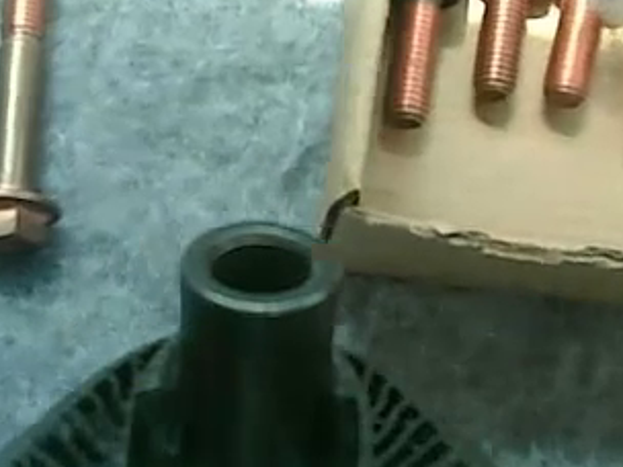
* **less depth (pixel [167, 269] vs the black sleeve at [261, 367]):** black sleeve at [261, 367]
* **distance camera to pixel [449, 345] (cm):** 19.4
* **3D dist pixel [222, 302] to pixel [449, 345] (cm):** 9.9
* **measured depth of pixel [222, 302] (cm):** 10.4
